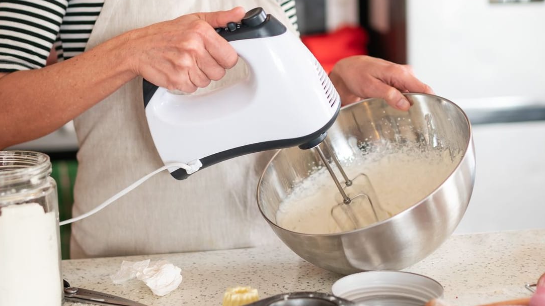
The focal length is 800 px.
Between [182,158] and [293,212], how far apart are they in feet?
0.66

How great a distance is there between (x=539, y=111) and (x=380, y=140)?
1.40 m

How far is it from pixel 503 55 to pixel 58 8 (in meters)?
1.54

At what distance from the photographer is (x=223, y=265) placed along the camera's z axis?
1.15 meters

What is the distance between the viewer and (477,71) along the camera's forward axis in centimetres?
237

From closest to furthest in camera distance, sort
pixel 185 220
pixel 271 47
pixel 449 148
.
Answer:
pixel 271 47, pixel 449 148, pixel 185 220

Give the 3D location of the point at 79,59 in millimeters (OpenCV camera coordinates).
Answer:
(-264, -129, 1110)

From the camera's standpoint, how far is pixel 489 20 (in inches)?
92.5

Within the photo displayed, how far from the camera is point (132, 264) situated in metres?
1.10

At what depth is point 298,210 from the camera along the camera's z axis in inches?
45.9

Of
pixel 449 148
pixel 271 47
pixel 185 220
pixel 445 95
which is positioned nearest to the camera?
pixel 271 47

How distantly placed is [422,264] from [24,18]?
0.66 metres

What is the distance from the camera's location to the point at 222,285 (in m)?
1.06

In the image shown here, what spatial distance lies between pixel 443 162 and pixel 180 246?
0.48m

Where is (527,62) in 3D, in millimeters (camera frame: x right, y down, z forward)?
(757, -270, 2385)

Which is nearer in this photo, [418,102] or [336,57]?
[418,102]

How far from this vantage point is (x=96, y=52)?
110 centimetres

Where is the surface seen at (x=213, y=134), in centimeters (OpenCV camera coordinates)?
(-7, -2, 102)

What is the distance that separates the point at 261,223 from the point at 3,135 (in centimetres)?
44

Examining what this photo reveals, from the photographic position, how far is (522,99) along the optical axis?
7.88ft

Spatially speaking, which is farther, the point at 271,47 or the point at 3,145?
the point at 3,145

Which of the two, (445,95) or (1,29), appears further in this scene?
(445,95)

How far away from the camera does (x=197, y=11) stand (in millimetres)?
1341
